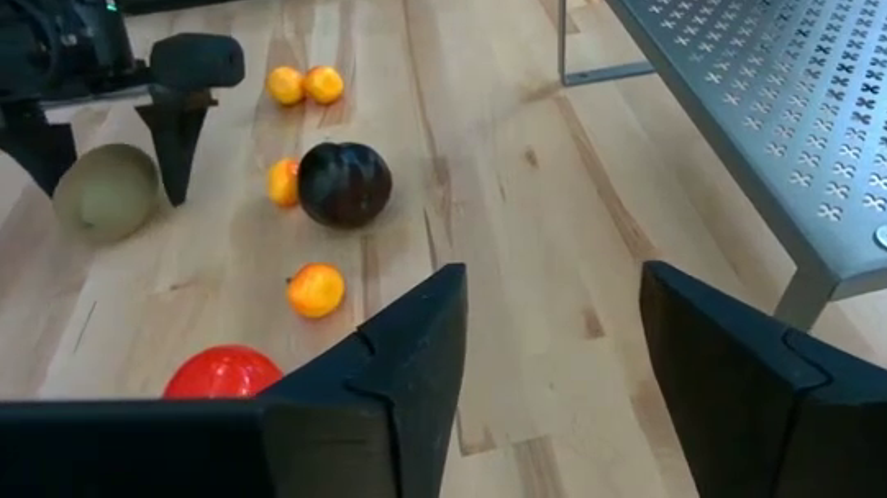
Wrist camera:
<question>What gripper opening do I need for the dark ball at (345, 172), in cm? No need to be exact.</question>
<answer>6 cm or so.</answer>
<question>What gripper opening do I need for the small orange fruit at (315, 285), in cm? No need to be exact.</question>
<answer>3 cm or so.</answer>
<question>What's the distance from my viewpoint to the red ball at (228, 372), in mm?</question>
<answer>Estimated at 248 mm.</answer>
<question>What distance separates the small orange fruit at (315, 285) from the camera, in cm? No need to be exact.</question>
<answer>It's 30 cm away.</answer>
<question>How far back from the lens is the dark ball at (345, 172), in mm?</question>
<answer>About 329 mm from the camera.</answer>
